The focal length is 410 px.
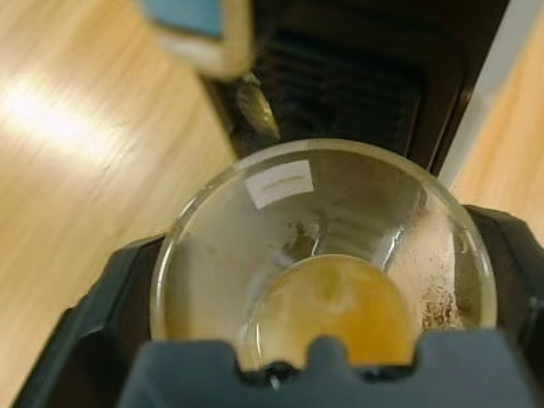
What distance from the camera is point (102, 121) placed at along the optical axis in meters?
0.261

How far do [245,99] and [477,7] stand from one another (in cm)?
8.0

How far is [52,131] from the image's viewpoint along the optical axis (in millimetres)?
262

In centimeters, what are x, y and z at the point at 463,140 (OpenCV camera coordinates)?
(6.3, -2.1, 13.2)

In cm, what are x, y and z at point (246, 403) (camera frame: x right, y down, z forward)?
(-0.3, 2.5, 4.9)

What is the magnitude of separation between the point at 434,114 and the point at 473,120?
0.077 ft

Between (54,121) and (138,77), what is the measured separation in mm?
56

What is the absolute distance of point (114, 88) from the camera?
27.1 cm

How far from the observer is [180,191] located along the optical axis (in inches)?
9.11

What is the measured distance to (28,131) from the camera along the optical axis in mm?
265

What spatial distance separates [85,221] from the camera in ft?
0.760

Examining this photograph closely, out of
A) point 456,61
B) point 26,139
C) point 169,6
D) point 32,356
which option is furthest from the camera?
point 26,139

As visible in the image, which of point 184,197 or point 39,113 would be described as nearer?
point 184,197

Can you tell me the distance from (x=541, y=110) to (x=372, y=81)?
17.0 cm

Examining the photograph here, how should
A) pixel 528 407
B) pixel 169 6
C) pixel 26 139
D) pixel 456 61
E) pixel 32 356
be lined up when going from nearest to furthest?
pixel 528 407, pixel 169 6, pixel 456 61, pixel 32 356, pixel 26 139

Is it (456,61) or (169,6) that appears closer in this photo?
(169,6)

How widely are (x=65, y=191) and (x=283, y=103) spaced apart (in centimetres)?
16.1

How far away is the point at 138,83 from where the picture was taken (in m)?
0.270

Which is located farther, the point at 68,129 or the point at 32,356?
the point at 68,129

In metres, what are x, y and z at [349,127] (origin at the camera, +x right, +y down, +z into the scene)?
(0.025, -0.024, 0.130)

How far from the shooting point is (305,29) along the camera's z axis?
0.105 metres

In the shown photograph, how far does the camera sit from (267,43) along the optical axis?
114 millimetres

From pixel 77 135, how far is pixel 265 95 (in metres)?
0.165
